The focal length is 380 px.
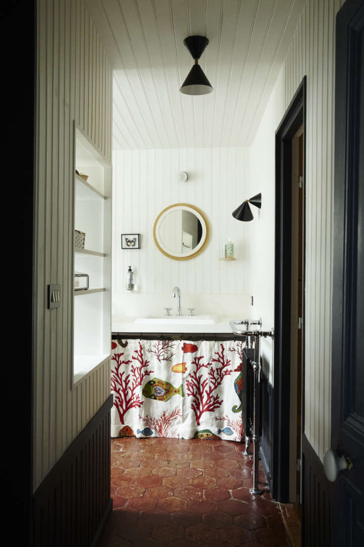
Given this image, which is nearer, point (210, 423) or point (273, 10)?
point (273, 10)

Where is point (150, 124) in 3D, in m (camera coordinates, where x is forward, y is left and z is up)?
(3.29, 0.28, 1.29)

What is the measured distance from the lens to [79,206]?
2254 mm

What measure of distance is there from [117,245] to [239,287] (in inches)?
53.5

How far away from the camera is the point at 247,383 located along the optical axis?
2.79 m

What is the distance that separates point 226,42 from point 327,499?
2.21m

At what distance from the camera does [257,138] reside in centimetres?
344

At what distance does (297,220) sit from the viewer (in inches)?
94.3

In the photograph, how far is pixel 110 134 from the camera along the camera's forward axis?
7.62 feet

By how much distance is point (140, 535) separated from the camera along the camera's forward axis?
2051 mm

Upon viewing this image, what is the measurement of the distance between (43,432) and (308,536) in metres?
1.16

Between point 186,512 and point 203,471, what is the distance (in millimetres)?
505

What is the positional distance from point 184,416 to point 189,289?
1.28 meters

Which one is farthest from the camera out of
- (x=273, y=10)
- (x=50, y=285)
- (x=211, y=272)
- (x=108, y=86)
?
(x=211, y=272)

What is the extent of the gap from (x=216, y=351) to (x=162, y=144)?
2.13 meters

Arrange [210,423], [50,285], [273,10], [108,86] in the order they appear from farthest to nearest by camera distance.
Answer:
1. [210,423]
2. [108,86]
3. [273,10]
4. [50,285]

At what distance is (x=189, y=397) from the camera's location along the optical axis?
325cm

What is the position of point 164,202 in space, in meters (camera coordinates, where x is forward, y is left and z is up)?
(4.03, 0.19, 0.76)

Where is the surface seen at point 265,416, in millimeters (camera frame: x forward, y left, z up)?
(2809, -617, -1055)

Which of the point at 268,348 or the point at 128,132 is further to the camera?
the point at 128,132

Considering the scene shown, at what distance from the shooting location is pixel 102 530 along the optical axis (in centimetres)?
205

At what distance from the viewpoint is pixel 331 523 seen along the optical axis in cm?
127
